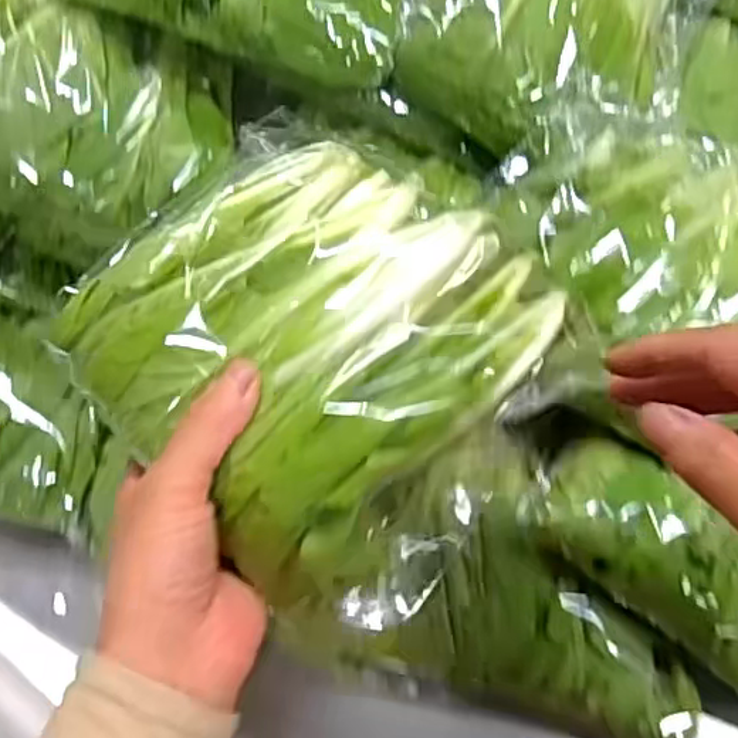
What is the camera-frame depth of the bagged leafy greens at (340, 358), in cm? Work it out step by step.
Edge pixels: (135, 236), (431, 563)
Physical span parallel to the image plane ~ 18.7 cm
Apparent span = sqrt((431 - 135)**2 + (563 - 236)**2) = 441 px
Focal length ~ 830 px
Depth = focal length * physical span / apparent span = 830 * 18.7 / 441 = 35.2 cm
